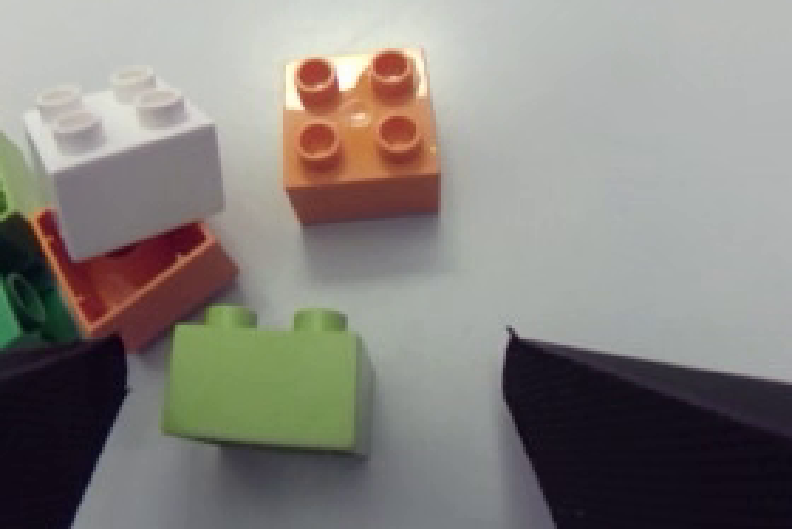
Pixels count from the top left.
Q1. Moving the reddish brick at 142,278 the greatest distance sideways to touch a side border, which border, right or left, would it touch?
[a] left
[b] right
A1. [b]

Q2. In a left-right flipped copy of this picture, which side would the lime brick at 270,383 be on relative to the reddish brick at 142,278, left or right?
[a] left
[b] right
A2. [a]

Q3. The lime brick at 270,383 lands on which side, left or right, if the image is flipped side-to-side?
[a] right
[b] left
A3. [a]

